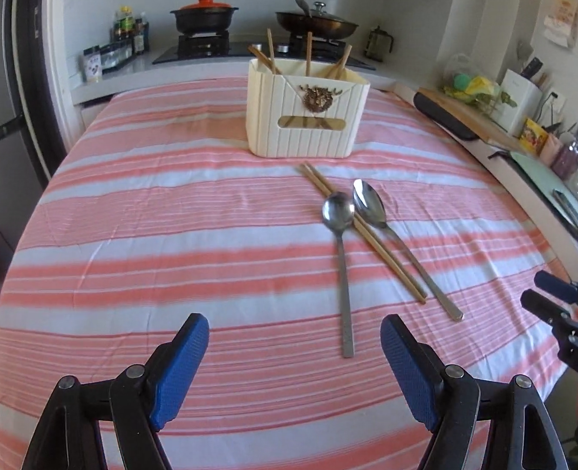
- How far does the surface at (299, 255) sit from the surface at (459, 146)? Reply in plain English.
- Measured in 3D, the distance from the surface at (459, 146) to the surface at (299, 255) is 57.2 centimetres.
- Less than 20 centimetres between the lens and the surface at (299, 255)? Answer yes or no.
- no
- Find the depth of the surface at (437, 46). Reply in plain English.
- The surface at (437, 46) has a depth from the camera of 71.9 centimetres.
